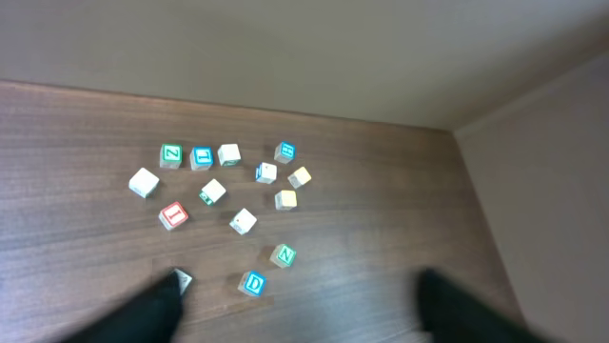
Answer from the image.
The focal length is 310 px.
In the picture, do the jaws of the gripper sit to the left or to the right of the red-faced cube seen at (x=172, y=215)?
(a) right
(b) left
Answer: a
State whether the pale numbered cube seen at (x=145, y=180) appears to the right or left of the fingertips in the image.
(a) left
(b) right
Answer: a
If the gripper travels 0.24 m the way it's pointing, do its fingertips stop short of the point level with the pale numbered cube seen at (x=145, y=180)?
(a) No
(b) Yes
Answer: b
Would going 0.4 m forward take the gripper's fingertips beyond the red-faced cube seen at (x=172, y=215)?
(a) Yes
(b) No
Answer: a
